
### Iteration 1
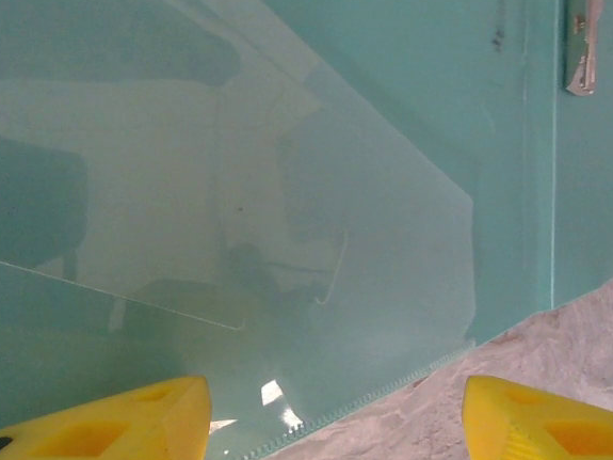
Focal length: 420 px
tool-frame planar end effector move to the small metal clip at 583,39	112 mm to the right, then 74 mm up
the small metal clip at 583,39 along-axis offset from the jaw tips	142 mm

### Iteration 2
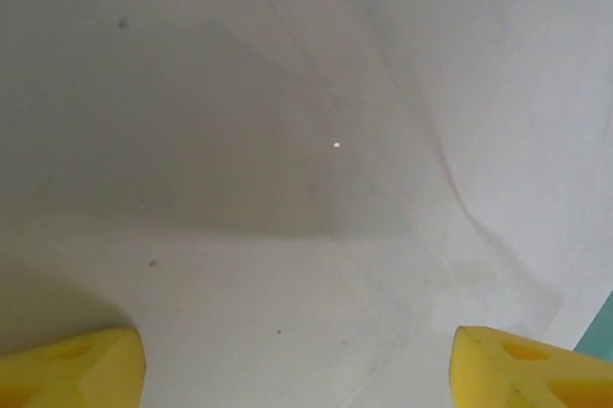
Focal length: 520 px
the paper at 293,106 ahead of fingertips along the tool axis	13 mm

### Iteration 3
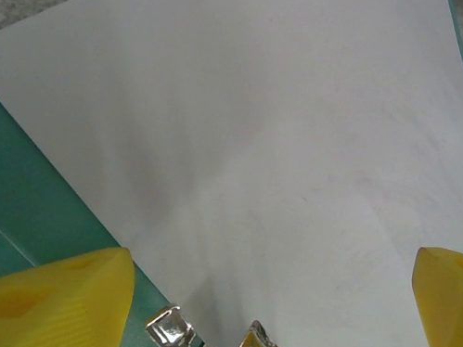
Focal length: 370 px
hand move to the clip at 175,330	30 mm to the left, then 31 mm down, then 5 mm forward

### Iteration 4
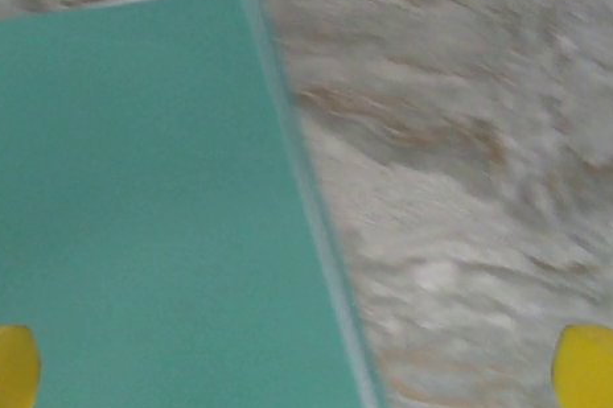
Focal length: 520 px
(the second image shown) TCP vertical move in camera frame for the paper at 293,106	up
